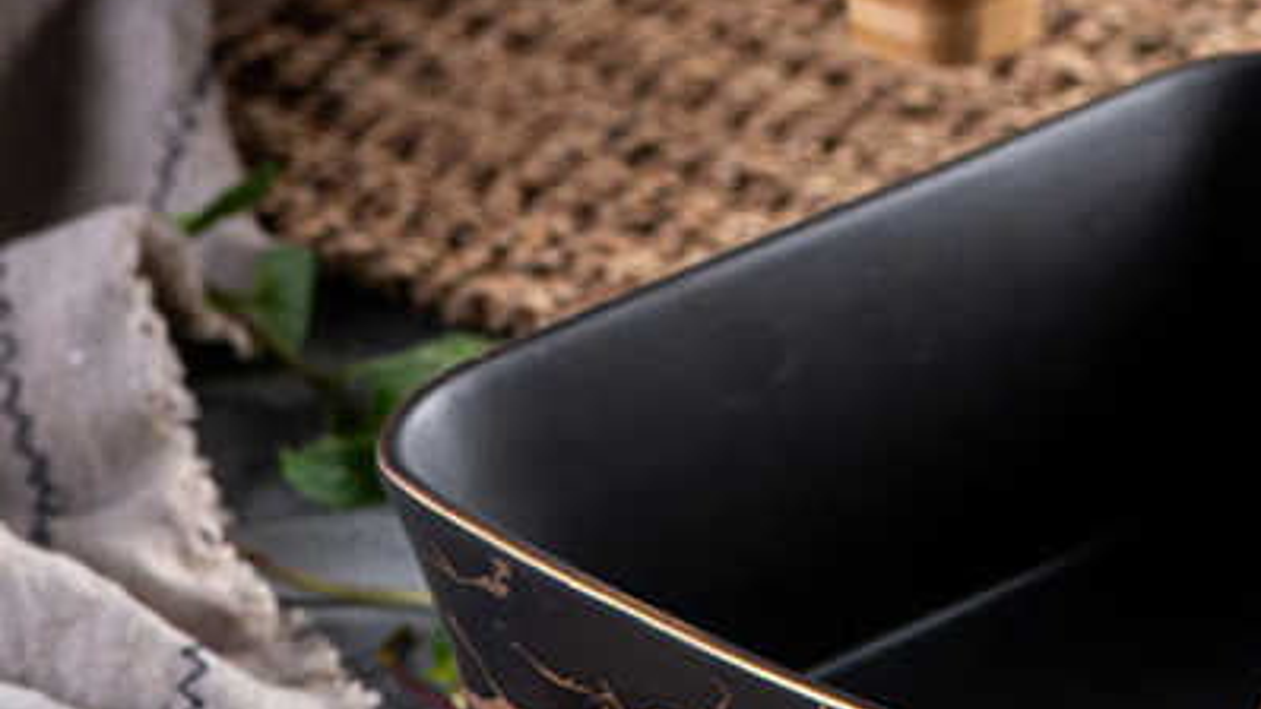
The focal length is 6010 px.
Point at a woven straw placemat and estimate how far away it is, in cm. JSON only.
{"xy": [765, 102], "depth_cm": 134.9}
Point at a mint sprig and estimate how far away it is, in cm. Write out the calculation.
Pixel: (334, 387)
Endpoints: (226, 188), (378, 501)
Apparent size = √((378 - 226)² + (501 - 188)²) = 348 px
True size ≈ 7.1 cm
Depth = focal length · true size / apparent size = 6010 · 7.1 / 348 = 122.6 cm
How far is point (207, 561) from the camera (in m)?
1.14
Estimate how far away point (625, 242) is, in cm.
127.9
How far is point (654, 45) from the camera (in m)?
1.38
